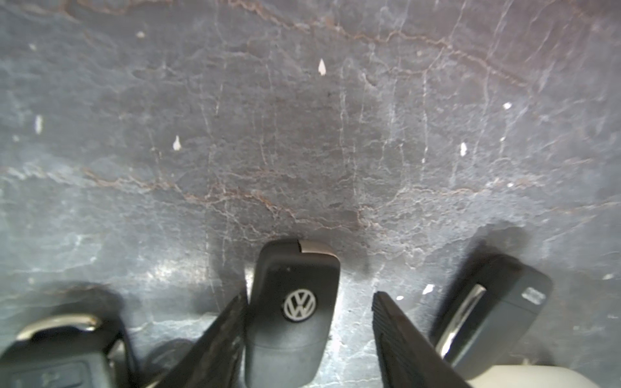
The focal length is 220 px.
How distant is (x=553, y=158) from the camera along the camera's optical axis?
0.108 m

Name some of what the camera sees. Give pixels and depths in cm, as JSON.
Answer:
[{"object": "black VW car key", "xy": [296, 315], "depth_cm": 8.1}]

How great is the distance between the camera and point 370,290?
104 mm

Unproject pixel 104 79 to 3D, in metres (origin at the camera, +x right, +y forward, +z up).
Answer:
(-0.064, 0.067, 0.031)

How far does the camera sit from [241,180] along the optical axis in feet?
0.268

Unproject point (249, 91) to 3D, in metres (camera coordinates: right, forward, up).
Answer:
(-0.021, 0.076, 0.031)

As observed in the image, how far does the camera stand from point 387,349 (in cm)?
8.7

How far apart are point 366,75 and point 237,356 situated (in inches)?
4.51

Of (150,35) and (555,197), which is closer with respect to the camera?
(150,35)

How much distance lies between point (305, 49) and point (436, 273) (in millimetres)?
114

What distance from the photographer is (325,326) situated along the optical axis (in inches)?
3.45

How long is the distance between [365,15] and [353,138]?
1.58 inches

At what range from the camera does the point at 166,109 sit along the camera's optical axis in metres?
0.072

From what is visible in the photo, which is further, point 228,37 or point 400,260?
point 400,260

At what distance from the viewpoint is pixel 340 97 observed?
0.082 m

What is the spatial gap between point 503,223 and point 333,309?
97 mm

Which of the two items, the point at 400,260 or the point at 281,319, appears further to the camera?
the point at 400,260

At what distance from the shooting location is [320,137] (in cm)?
8.4
